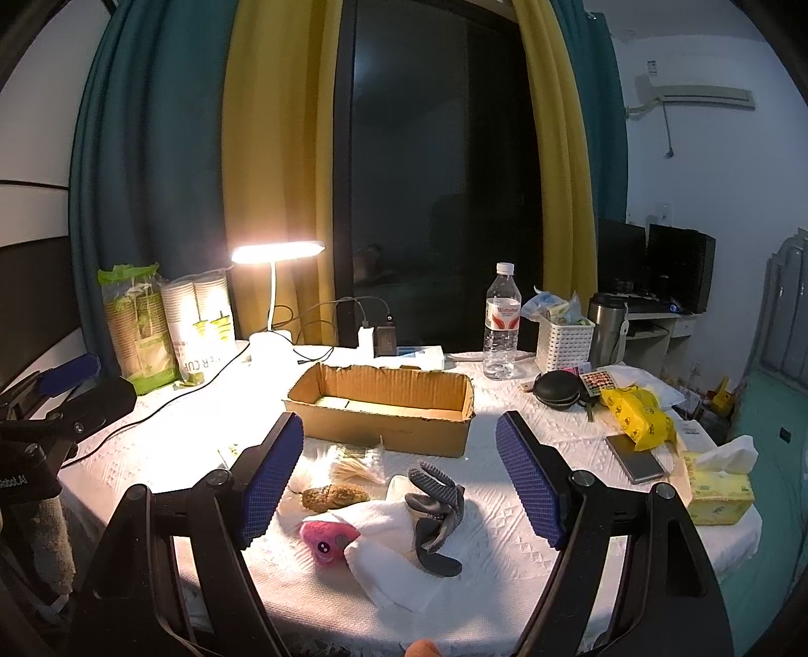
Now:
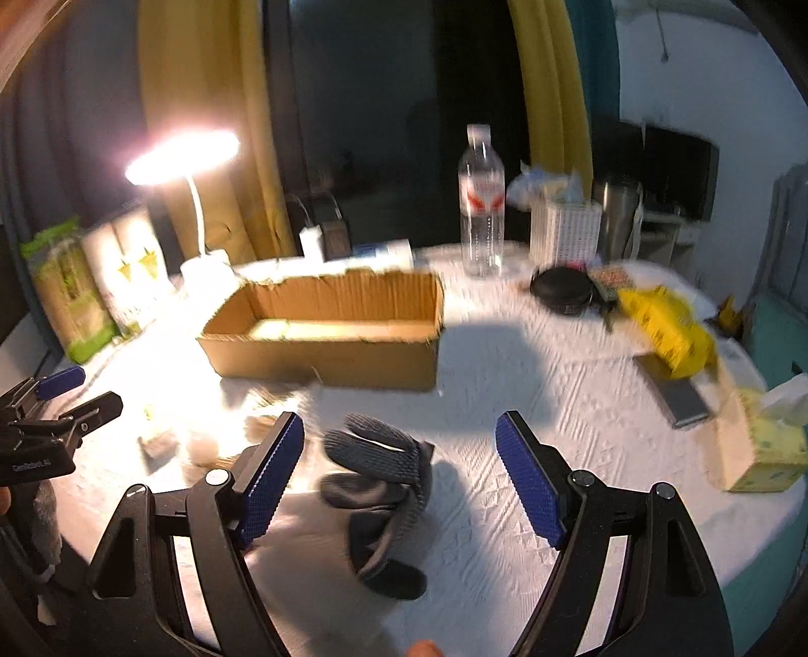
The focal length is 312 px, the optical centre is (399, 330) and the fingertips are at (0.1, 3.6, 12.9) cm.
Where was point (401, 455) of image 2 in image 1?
[447, 488]
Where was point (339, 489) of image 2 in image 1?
[417, 501]
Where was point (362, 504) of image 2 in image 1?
[429, 510]
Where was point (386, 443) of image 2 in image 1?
[440, 480]
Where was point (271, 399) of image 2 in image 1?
[351, 453]
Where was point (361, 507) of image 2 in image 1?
[428, 512]
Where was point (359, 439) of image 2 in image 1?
[427, 475]
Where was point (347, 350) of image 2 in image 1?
[407, 424]
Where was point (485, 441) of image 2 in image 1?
[496, 489]
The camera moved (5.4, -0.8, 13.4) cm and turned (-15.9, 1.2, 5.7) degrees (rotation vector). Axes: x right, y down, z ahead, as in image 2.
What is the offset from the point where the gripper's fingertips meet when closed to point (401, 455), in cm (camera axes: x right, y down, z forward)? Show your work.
Same point in image 1: (447, 488)
Lens distortion: too large to triangulate
Estimated depth ≈ 18.7 cm
Right of the camera ≈ 0.1 cm
Down from the camera ≈ 7.9 cm
From the fingertips = (right, down, depth) - fingertips = (0.1, 7.9, 18.7) - (0.1, 3.6, 12.9) = (0.0, 4.3, 5.8) cm
Between the fingers? no
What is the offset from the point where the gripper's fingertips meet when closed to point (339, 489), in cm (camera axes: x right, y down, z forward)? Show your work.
Same point in image 1: (417, 501)
Lens distortion: too large to triangulate
Estimated depth ≈ 14.9 cm
Right of the camera ≈ -3.2 cm
Down from the camera ≈ 8.5 cm
From the fingertips = (right, down, depth) - fingertips = (-3.2, 8.5, 14.9) - (0.1, 3.6, 12.9) = (-3.3, 4.9, 2.0) cm
Between the fingers? no
